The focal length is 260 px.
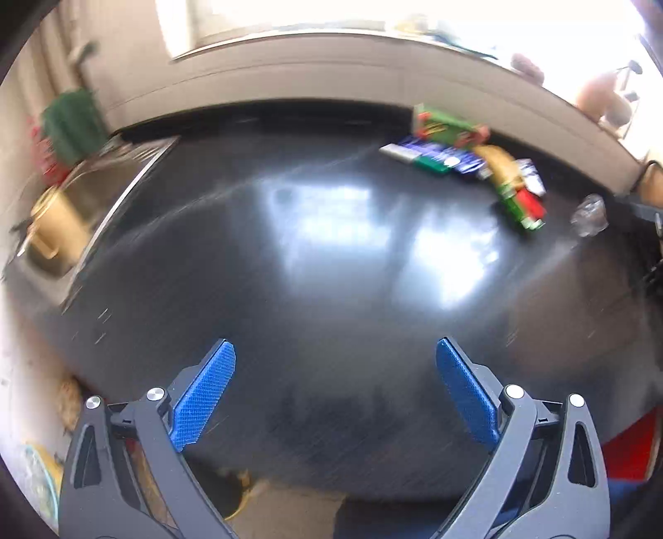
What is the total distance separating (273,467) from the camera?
154mm

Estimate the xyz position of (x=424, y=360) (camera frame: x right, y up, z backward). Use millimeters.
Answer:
(78, -78, -200)

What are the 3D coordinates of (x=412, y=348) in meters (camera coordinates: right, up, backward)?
(0.069, -0.067, -0.206)

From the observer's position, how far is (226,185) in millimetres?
316

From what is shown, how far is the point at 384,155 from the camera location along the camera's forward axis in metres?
0.347

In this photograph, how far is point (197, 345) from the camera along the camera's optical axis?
0.671ft

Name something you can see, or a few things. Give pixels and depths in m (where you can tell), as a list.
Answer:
- red-and-green packet (524, 207): 0.265 m
- wrappers (468, 153): 0.346 m
- black desk (331, 258): 0.253 m
- sink (88, 186)

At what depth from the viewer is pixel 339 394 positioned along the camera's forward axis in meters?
0.188

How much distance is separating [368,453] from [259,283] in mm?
181

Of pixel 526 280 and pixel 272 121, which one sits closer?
pixel 526 280

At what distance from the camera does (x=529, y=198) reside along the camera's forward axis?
0.272 meters

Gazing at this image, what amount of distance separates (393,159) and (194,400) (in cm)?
36.8

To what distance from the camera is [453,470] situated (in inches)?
5.79

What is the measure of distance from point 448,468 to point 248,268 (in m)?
0.266

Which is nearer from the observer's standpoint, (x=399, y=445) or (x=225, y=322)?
(x=399, y=445)

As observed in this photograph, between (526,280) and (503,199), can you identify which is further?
(503,199)

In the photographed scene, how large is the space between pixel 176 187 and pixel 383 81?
377 millimetres

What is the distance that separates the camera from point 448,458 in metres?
0.154
